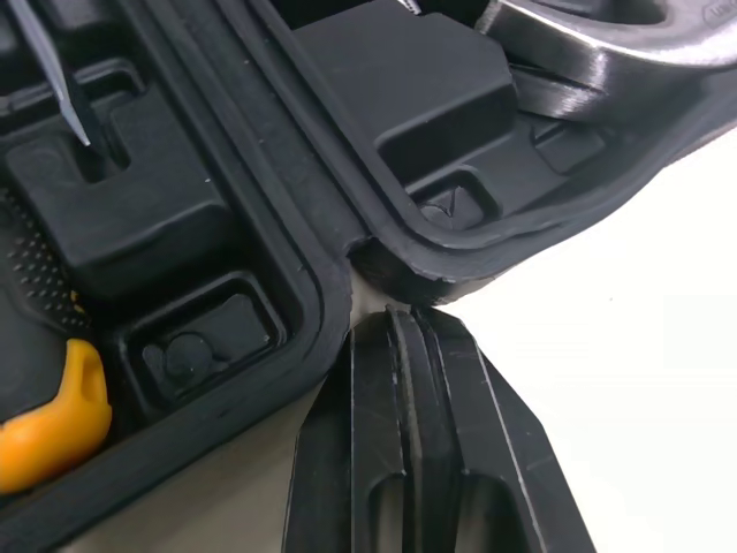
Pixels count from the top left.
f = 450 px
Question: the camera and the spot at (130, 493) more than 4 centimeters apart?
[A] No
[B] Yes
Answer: B

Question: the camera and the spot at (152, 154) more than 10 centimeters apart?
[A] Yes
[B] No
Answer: B

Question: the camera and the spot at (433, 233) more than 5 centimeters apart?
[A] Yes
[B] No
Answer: A

